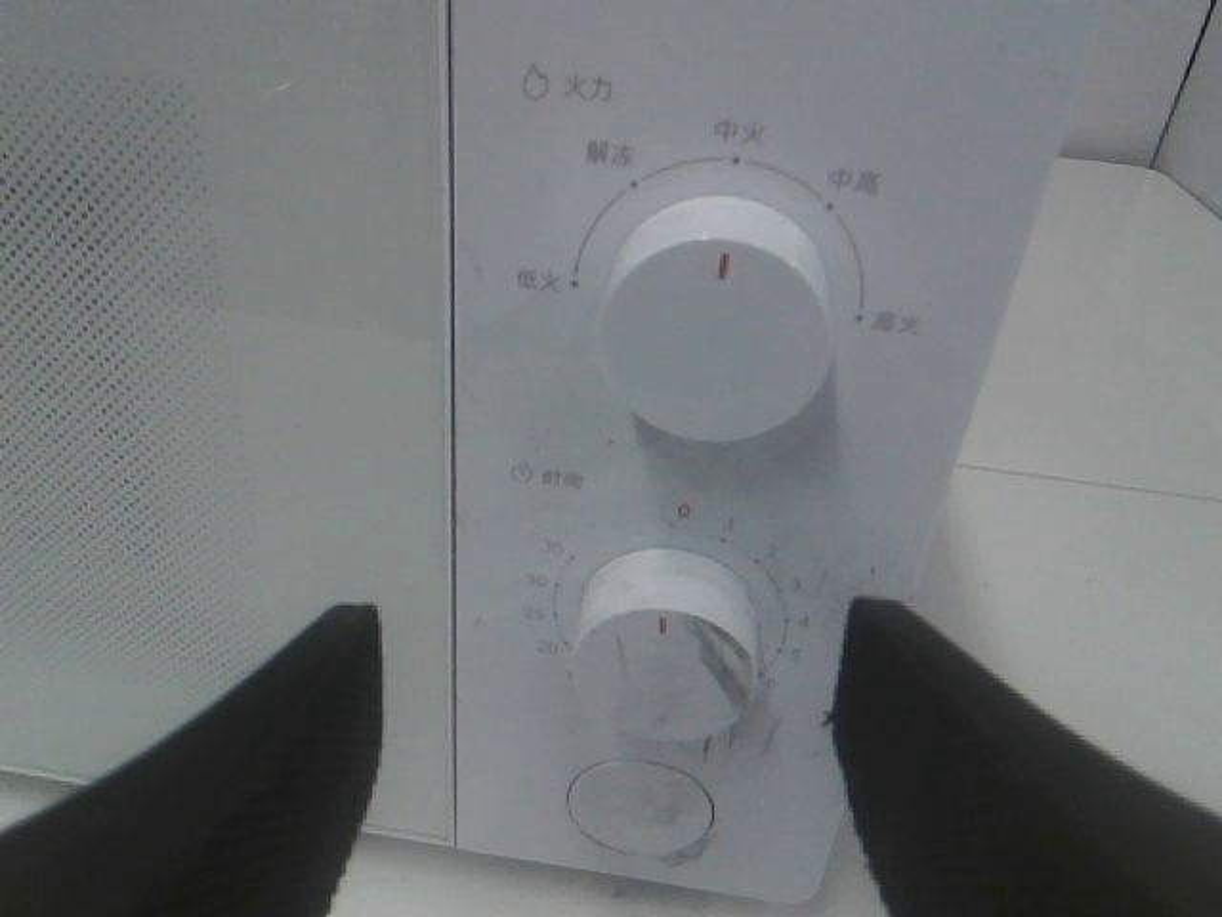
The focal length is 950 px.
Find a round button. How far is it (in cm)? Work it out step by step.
Location: (634, 807)
Edge pixels: (569, 808), (713, 808)
Apparent span = 713 − 569 = 144 px
True span ≈ 3.6 cm
Distance = focal length × true span / apparent span = 950 × 3.6 / 144 = 23.8 cm
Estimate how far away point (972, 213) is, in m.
0.150
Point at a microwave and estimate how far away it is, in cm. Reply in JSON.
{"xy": [548, 329], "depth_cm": 17.0}
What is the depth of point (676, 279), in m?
0.145
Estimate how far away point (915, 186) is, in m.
0.149
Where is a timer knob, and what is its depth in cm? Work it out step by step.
Location: (669, 640)
Edge pixels: (665, 549), (665, 740)
Apparent span = 740 − 549 = 191 px
True span ≈ 4.0 cm
Distance = focal length × true span / apparent span = 950 × 4.0 / 191 = 19.9 cm
